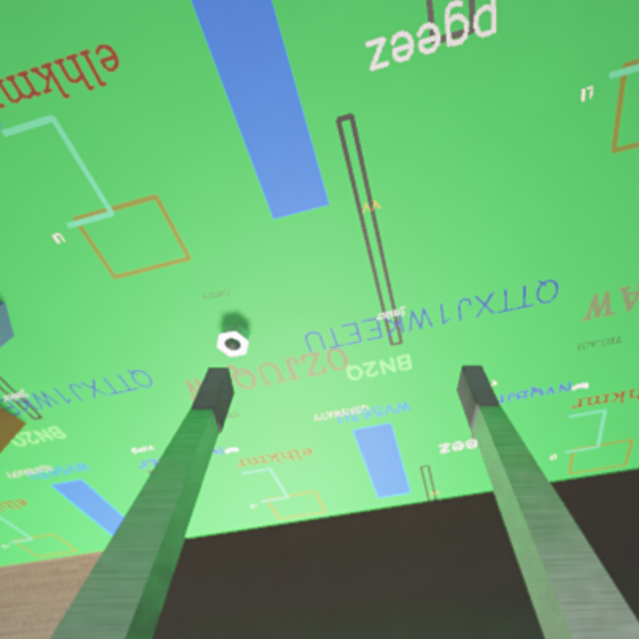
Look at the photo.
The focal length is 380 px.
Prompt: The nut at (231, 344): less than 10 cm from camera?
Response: No.

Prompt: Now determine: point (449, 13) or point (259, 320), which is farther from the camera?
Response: point (259, 320)

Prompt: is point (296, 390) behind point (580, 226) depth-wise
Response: Yes.

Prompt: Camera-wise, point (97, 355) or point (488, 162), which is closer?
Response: point (488, 162)

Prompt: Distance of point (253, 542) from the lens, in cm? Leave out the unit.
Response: 68.5

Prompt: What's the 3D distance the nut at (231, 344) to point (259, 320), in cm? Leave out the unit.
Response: 2.9

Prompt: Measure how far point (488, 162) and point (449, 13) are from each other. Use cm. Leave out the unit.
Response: 7.1

